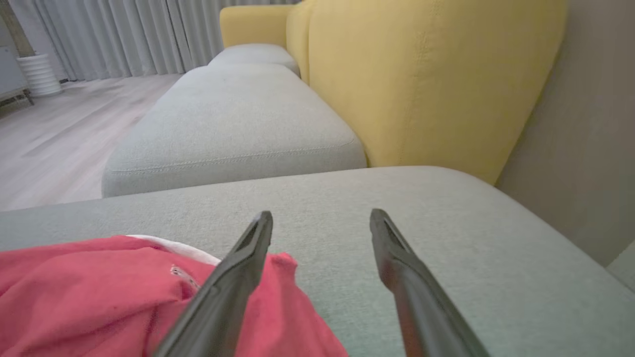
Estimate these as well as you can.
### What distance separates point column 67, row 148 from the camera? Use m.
1.281 metres

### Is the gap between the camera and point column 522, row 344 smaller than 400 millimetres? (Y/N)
Y

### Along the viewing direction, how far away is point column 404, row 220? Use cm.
26.5 centimetres

